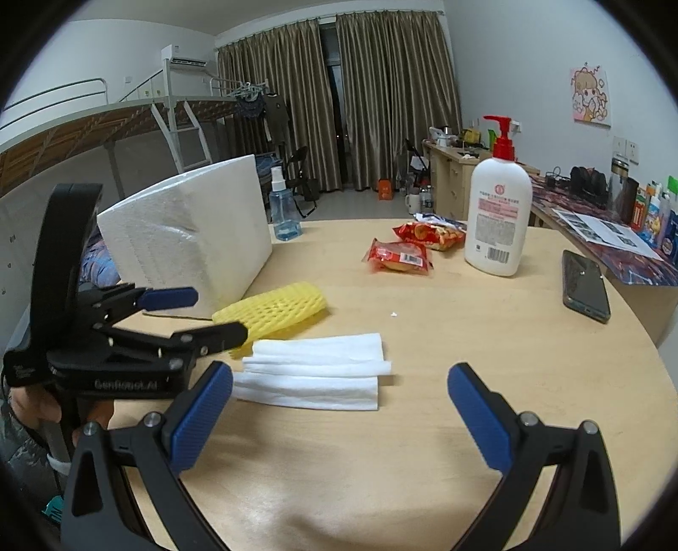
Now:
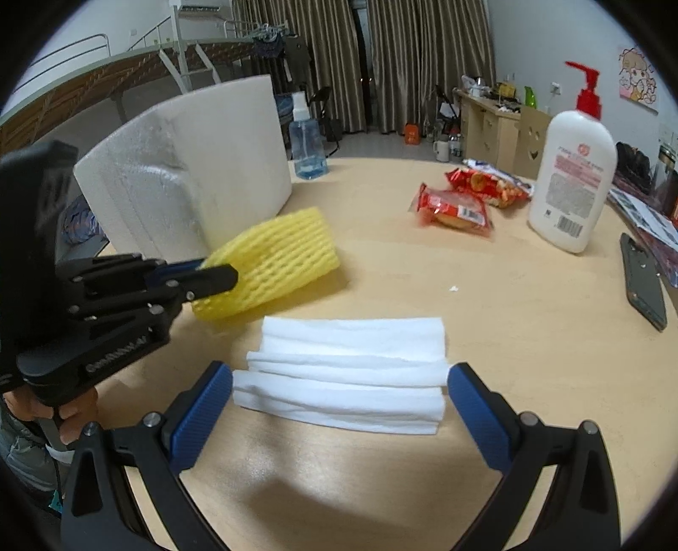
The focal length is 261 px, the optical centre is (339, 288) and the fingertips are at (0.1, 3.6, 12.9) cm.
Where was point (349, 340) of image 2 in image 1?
[314, 350]
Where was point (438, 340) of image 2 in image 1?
[376, 347]
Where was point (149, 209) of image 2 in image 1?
[165, 259]
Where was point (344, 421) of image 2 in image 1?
[312, 402]
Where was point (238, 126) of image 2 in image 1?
[233, 199]
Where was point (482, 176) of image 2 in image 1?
[423, 227]
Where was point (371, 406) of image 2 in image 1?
[328, 387]
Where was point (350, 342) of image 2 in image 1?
[315, 352]
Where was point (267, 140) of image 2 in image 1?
[253, 210]
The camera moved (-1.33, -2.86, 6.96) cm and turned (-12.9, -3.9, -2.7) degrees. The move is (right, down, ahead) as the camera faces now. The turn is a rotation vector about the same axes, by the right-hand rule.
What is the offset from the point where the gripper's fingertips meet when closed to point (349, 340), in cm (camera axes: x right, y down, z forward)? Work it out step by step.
In image 1: (314, 350)
Lens distortion: small
Without the rotation = (314, 350) rotated by (12.9, 3.9, 2.7) degrees = (331, 289)
Shift in y = 289 − 340 = -51 px
Pixels from centre = 289 − 288 = 1 px
Depth = (focal length × move down − pixels from centre × move ahead) ÷ shift = (261 × (-2.86) − 1 × 6.96) ÷ (-51) = (-746.46 − 6.96) ÷ (-51) = -753.42 ÷ (-51) = 14.8 cm
Right of the camera = (x − centre x) × depth ÷ focal length = (349 − 339) × 14.8 ÷ 261 = 0.6 cm
Down from the camera = (y − centre y) × depth ÷ focal length = (340 − 288) × 14.8 ÷ 261 = 2.9 cm
Offset = (right, down, depth) − fingertips = (0.6, 2.9, 14.8) − (0.1, 3.6, 12.9) = (0.5, -0.7, 1.9) cm
If I closed now, would that point be between the fingertips? no
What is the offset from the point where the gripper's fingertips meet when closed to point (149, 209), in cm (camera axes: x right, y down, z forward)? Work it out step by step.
In image 1: (165, 259)
Lens distortion: too large to triangulate
Depth ≈ 16.0 cm
Right of the camera ≈ -15.2 cm
Down from the camera ≈ -6.3 cm
Offset = (right, down, depth) − fingertips = (-15.2, -6.3, 16.0) − (0.1, 3.6, 12.9) = (-15.3, -9.9, 3.1) cm
If I closed now, would that point be between the fingertips? no
